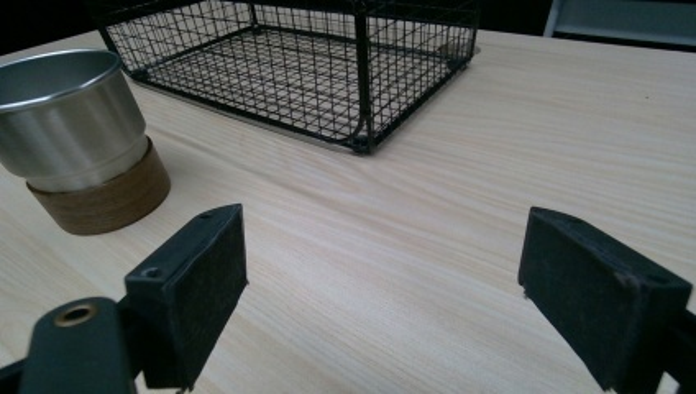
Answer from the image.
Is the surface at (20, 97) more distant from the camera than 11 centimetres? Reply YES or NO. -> YES
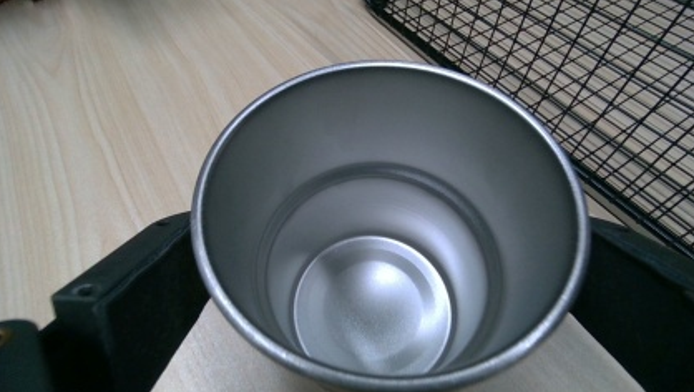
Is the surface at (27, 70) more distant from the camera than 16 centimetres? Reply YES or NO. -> YES
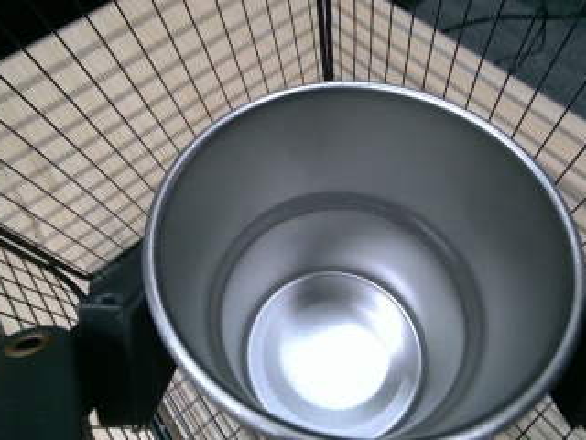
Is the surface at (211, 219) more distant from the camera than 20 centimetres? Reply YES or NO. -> NO
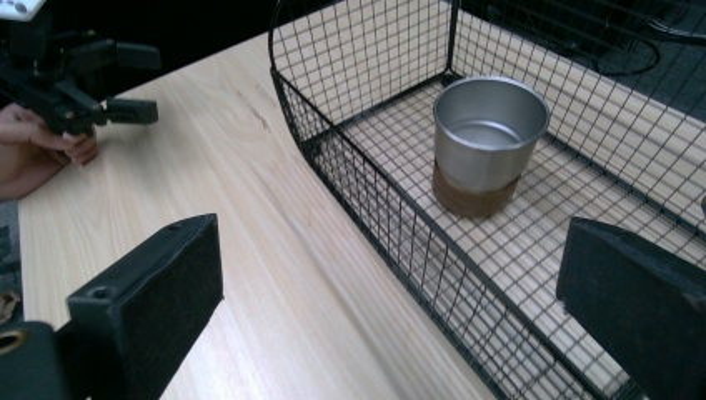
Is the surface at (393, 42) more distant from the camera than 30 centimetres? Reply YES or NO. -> YES
